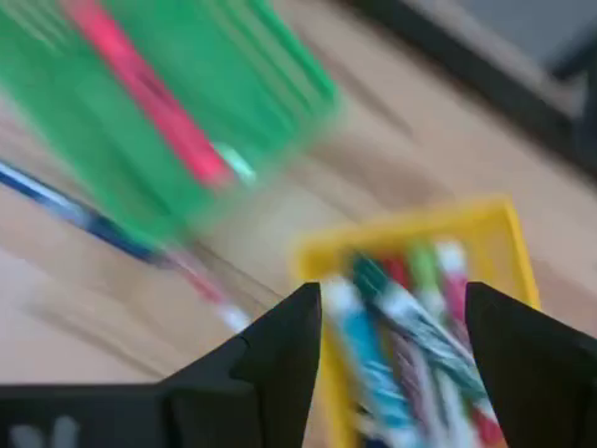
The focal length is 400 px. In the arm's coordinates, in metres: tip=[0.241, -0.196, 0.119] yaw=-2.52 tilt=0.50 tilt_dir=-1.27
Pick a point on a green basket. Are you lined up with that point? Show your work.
Green basket: at (241, 74)
Spot straight below the gripper: (347, 286)
Gap right in the picture ≈ -0.057 m
Gap up in the picture ≈ 0.122 m
Picture right, in the arm's axes = (cos(yaw), sin(yaw)) = (cos(-2.52), sin(-2.52)) = (-0.813, -0.582)
Picture up, in the arm's axes = (-sin(yaw), cos(yaw)) = (0.582, -0.813)
Move = gap right × picture right + gap up × picture up = -0.057 × (-0.813, -0.582) + 0.122 × (0.582, -0.813) = (0.117, -0.066) m
New position = tip + move = (0.241, -0.196) + (0.117, -0.066) = (0.358, -0.262) m
Distance to move = √(0.117² + (-0.066)²) = 0.134 m
Lined up (within 0.02 m)? 0.134 ≥ 0.02, so no
